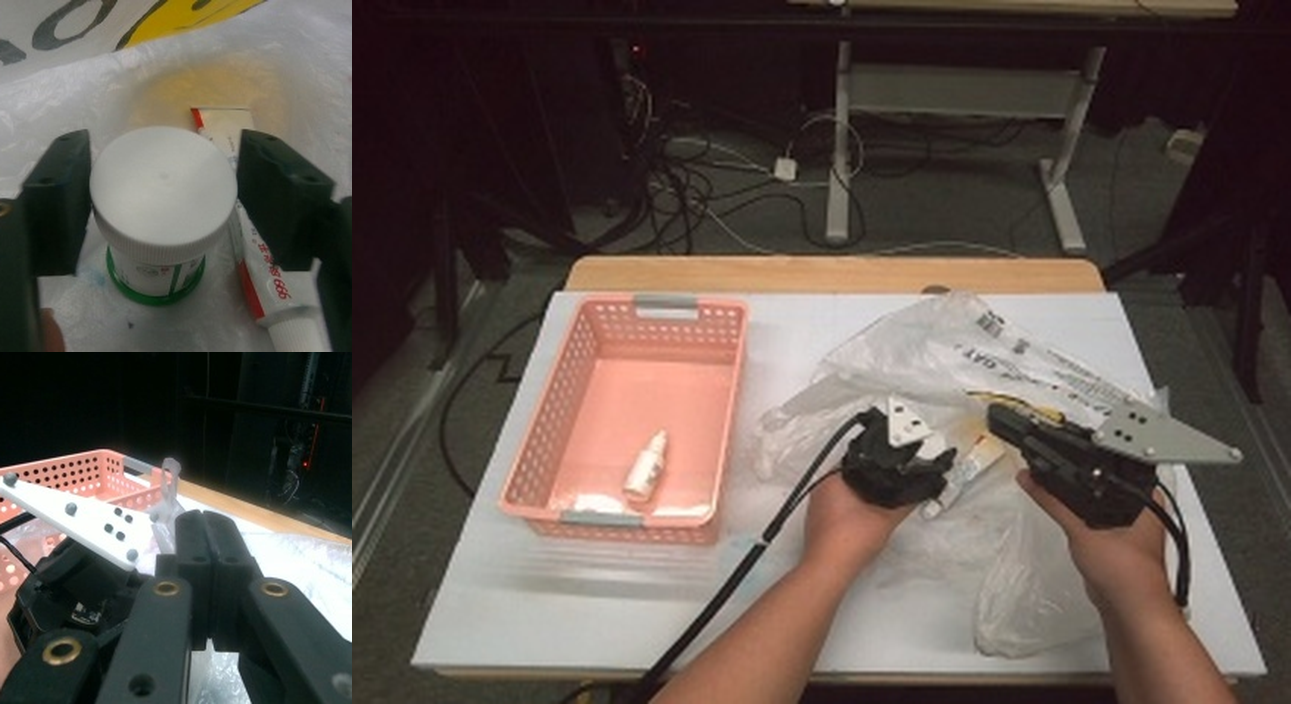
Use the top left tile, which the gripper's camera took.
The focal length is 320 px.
<question>How far is the white-capped jar near <164, 182> from me, looking through this camera? Answer in centimetres. No need to be exact. Answer in a sentence.</question>
<answer>From the lens, the white-capped jar near <164, 182> is about 8 centimeters away.</answer>
<question>What's the z-distance of the point at <317, 30> from the camera? Answer in centimetres. No need to be exact. Answer in a sentence.</question>
<answer>Relative to the camera, the point at <317, 30> sits at a depth of 25 centimeters.</answer>
<question>How far is it from the white-capped jar near <164, 182> over to the point at <132, 286>? Answer in centimetres. No need to be exact. Answer in a sentence.</question>
<answer>The white-capped jar near <164, 182> and the point at <132, 286> are 5 centimeters apart.</answer>
<question>I need to know: is the point at <194, 88> over 8 centimeters from the camera? Yes or no?</question>
<answer>yes</answer>
<question>Estimate depth: the point at <100, 241>. Answer in centimetres. No need to be exact. Answer in a sentence.</question>
<answer>From the look of it, the point at <100, 241> is 12 centimeters from the camera.</answer>
